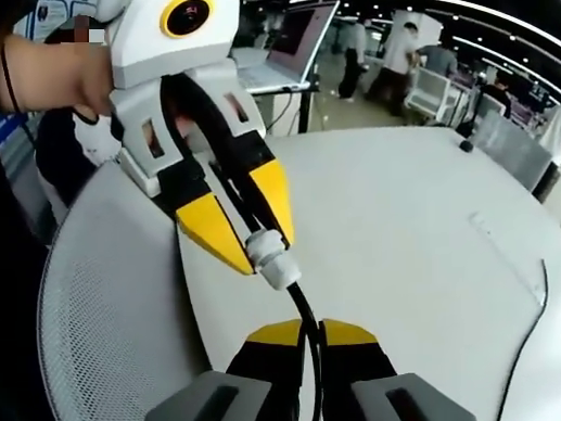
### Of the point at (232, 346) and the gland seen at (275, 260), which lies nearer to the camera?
The gland seen at (275, 260).

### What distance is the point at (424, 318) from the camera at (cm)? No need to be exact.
Roughly 25 centimetres.

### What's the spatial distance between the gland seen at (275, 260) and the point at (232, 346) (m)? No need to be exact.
Roughly 0.19 metres.

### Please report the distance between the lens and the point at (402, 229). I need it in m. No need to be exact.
Roughly 0.38 metres.

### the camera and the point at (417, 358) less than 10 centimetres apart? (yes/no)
No.

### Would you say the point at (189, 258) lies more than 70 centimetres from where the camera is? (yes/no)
No.

